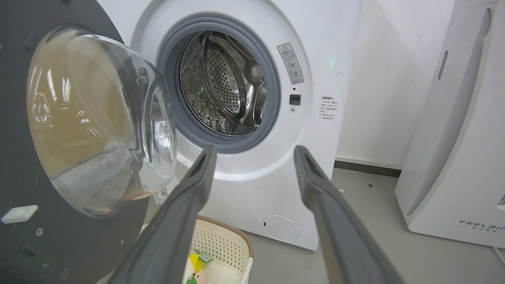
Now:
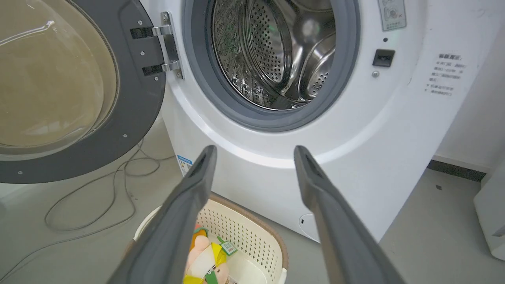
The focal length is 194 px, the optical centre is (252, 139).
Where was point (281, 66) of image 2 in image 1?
[237, 100]
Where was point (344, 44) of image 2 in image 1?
[271, 92]
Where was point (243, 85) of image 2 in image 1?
[207, 117]
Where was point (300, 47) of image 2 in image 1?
[250, 85]
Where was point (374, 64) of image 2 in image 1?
[290, 103]
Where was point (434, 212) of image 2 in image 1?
[368, 205]
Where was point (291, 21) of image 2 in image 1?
[242, 66]
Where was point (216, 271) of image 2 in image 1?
[196, 277]
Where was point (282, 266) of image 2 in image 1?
[249, 259]
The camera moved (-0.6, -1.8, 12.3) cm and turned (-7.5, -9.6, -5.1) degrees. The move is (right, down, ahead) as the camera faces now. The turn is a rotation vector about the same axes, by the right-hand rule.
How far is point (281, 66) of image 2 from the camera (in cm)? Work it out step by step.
In image 1: (237, 100)
Lens distortion: small
Corrected for the turn = (237, 100) rotated by (7.5, 9.6, 5.1) degrees = (274, 73)
Shift in x = 274 - 281 = -7 px, too small to triangulate
Depth ≈ 71.1 cm
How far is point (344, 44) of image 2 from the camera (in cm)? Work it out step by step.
In image 1: (271, 92)
Lens distortion: small
Corrected for the turn = (271, 92) rotated by (7.5, 9.6, 5.1) degrees = (312, 65)
Shift in x = 312 - 344 = -32 px
Pixels from centre = 312 - 252 = 60 px
Depth = (focal length × move right - pixels from centre × move ahead) / shift = (194 × (-0.6) - 60 × 12.3) / (-32) = (-116.4 - 738) / (-32) = -854.4 / (-32) = 26.7 cm
